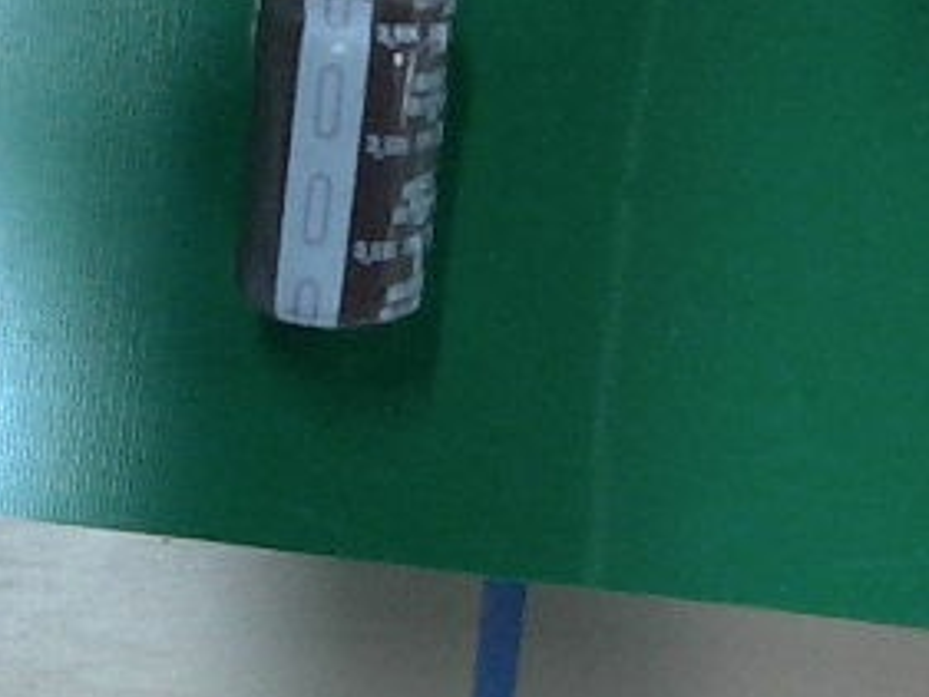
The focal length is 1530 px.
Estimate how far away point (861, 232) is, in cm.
25.4
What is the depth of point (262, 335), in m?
0.258
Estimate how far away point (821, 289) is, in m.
0.256
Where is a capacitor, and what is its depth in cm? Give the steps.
Position in the image: (355, 41)
Edge pixels: (253, 139), (438, 153)
Apparent span = sqrt((438 - 253)**2 + (153 - 139)**2) = 186 px
Physical span ~ 2.9 cm
Distance from the camera = focal length * physical span / apparent span = 1530 * 2.9 / 186 = 23.9 cm
